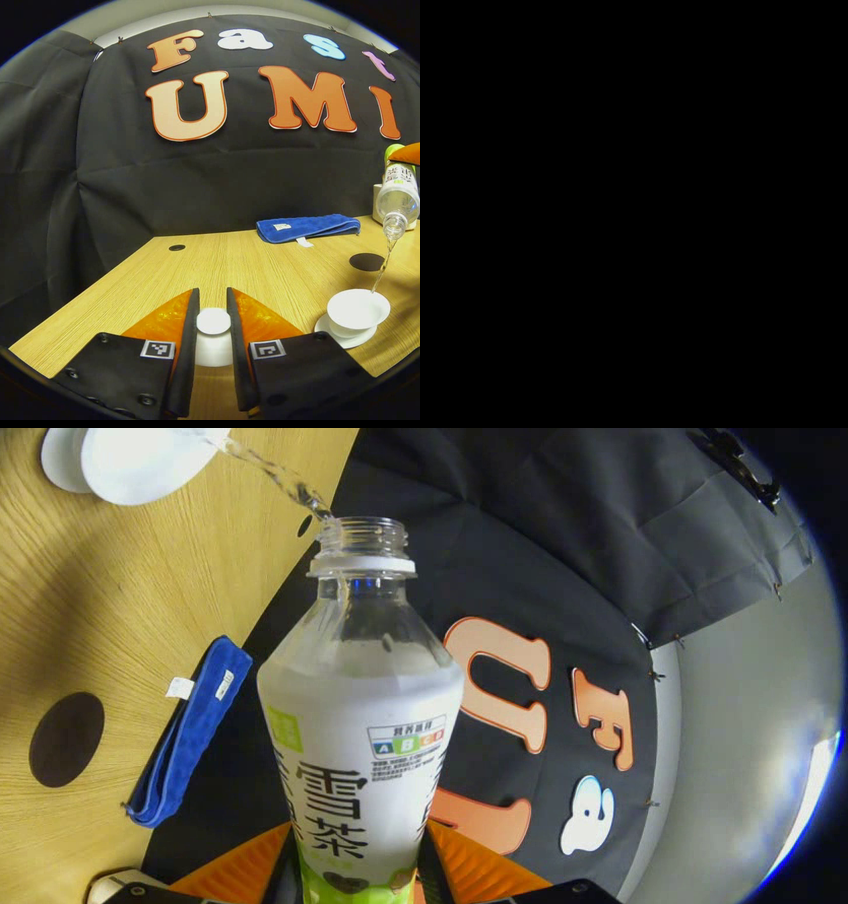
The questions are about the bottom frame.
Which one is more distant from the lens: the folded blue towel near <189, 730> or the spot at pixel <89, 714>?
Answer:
The folded blue towel near <189, 730> lies farther out.
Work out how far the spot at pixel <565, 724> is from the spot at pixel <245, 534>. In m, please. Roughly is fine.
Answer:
I get 0.80m.
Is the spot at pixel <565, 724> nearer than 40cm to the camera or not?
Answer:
no
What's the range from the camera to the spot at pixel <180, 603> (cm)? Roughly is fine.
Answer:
I'd estimate 24cm.
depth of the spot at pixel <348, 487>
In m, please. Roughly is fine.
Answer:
Roughly 0.65m.
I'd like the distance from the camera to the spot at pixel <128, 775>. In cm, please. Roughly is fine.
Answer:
Looks like 22cm.
